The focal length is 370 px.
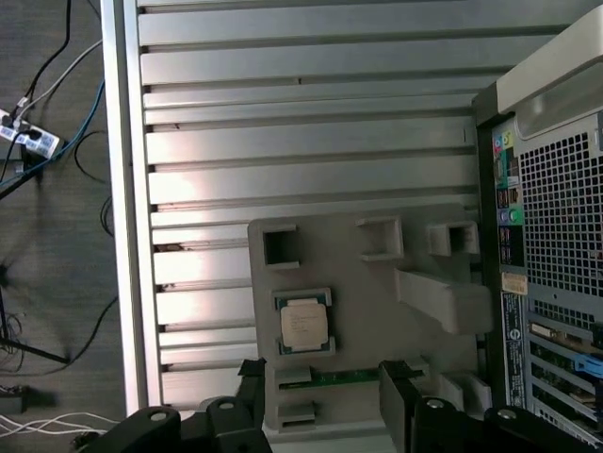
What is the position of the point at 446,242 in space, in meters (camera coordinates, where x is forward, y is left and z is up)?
(0.331, -0.129, -0.010)

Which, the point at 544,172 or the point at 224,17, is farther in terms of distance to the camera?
the point at 224,17

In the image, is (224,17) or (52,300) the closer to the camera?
(224,17)

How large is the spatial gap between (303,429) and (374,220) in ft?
0.666

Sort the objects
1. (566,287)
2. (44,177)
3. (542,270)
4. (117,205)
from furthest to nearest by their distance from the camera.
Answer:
1. (44,177)
2. (117,205)
3. (542,270)
4. (566,287)

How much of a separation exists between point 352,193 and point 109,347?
3.631ft

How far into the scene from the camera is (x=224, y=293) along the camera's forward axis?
36.9 cm

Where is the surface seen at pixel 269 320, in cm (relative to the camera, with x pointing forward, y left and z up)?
(36.2, 3.1, -8.6)

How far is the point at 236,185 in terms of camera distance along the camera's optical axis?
36.9cm

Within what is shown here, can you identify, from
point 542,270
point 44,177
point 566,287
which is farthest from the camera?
point 44,177

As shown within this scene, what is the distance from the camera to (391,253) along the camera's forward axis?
333 mm

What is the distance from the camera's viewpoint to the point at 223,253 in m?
0.369

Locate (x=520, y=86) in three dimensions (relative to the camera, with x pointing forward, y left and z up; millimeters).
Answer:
(288, -171, 113)

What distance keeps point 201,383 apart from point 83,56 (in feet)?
3.980

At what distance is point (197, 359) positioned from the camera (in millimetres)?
369

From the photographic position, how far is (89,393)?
1.170 metres

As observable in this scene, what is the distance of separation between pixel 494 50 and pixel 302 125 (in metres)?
0.210

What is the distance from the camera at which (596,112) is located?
0.234 m

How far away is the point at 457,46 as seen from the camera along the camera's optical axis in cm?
37.5

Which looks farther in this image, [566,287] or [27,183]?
[27,183]

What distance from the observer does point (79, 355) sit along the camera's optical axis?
116.7 cm

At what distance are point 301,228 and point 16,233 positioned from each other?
1200 millimetres

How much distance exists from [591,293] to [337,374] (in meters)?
0.218
